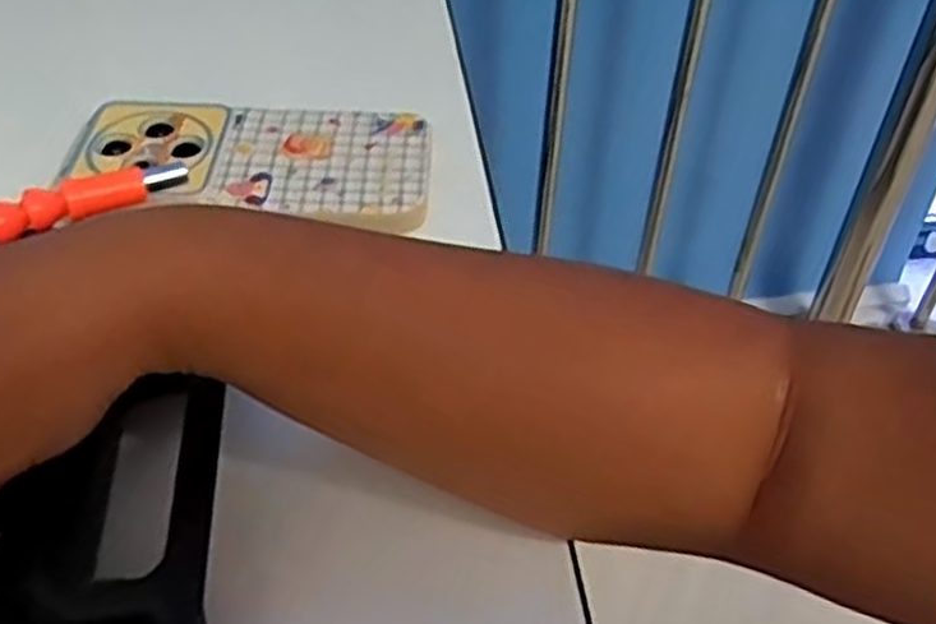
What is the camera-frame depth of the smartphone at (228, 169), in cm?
41.0
